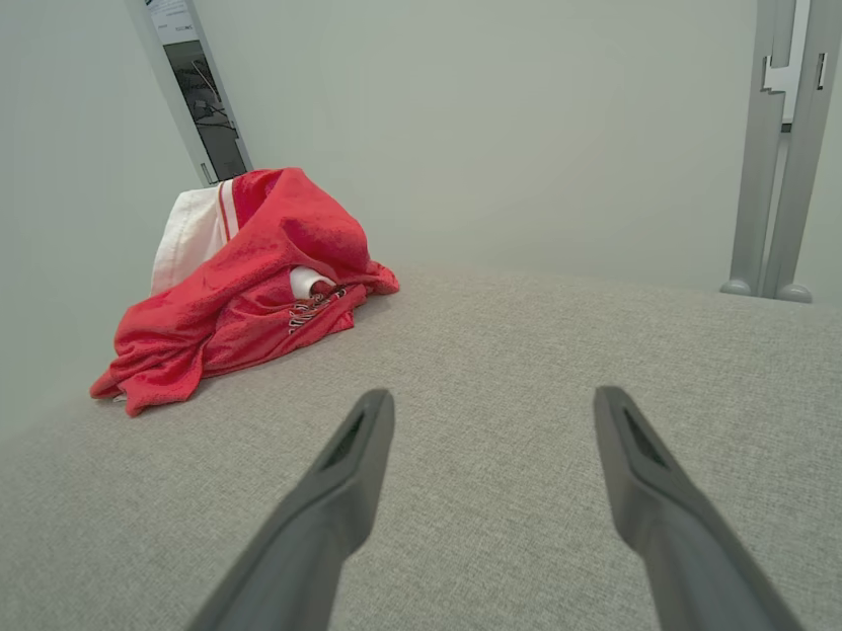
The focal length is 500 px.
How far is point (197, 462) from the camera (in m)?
0.309
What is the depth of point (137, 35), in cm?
73.3
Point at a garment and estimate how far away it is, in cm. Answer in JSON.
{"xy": [252, 297], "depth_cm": 36.8}
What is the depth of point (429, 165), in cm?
83.9
